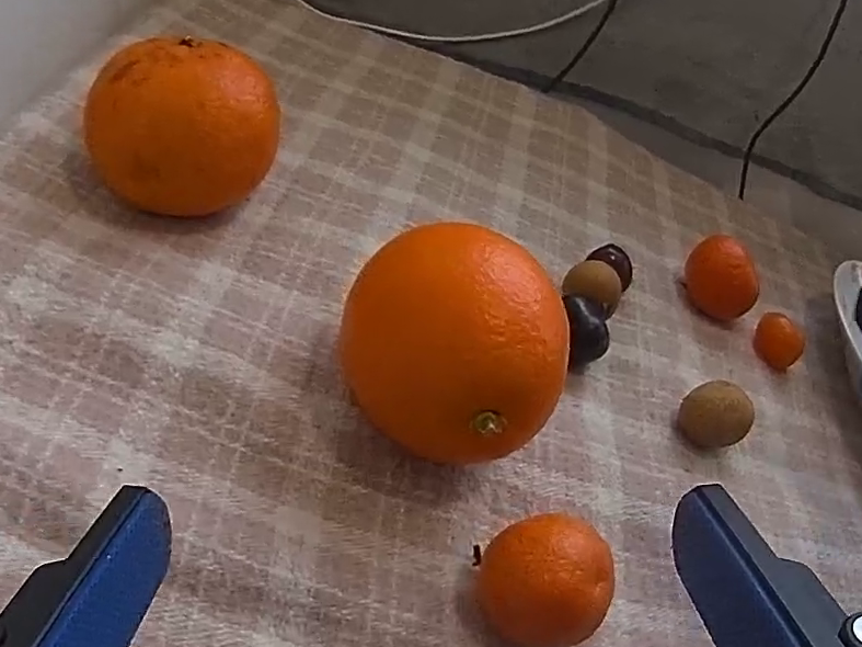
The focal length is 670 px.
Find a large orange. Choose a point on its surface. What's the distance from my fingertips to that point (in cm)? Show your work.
Where the fingertips would meet: at (421, 479), depth ≈ 13.1 cm
Large orange: at (450, 330), depth ≈ 16.4 cm
Forward = object depth − fingertip depth = 16.4 − 13.1 = 3.3 cm
Right of the fingertips ≈ 0.7 cm
Down from the fingertips ≈ -2.8 cm
Total distance = √(forward² + right² + down²) = √(3.3² + 0.7² + (-2.8)²) = 4.4 cm
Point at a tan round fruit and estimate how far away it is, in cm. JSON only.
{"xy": [712, 415], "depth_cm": 23.8}
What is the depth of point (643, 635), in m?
0.180
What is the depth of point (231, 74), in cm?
21.6
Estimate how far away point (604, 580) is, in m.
0.160
